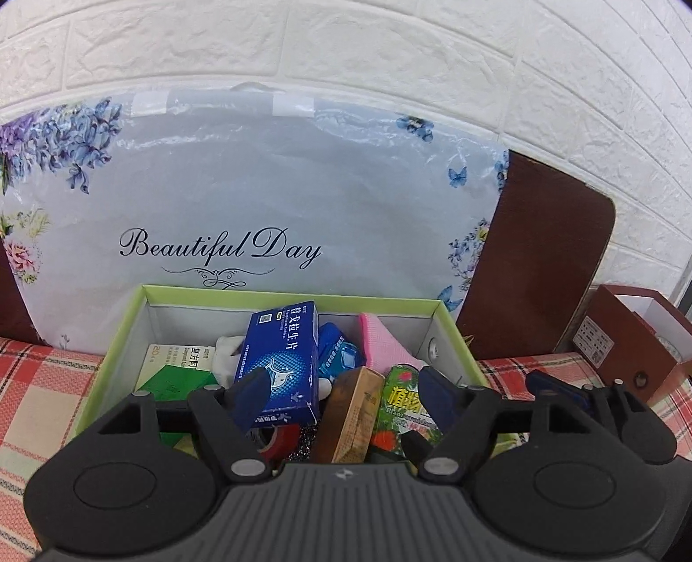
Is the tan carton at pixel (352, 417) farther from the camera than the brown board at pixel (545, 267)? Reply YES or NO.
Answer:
NO
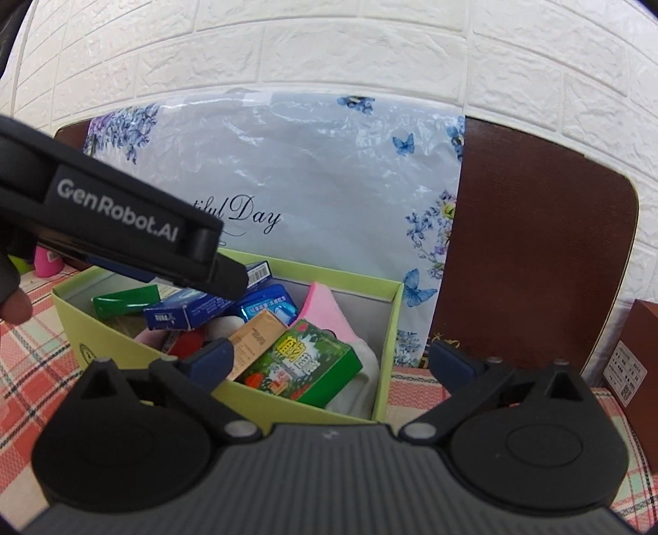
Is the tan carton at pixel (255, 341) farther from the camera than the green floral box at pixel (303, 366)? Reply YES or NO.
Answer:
YES
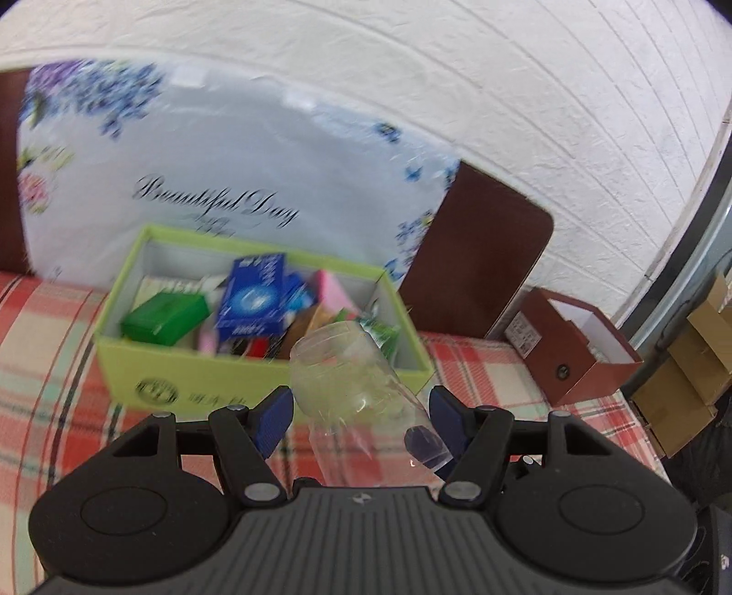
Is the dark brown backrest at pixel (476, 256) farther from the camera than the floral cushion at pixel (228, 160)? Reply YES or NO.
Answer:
YES
